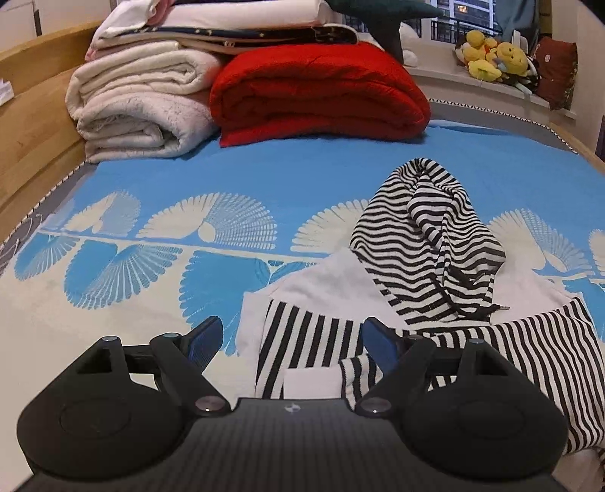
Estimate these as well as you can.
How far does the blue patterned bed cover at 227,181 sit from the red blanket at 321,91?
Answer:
30.7 centimeters
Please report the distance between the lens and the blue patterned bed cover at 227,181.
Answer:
57.2 centimeters
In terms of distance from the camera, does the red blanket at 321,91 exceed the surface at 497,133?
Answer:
no
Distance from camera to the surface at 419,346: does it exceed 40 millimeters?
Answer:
yes
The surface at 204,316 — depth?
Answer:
33.2 centimeters
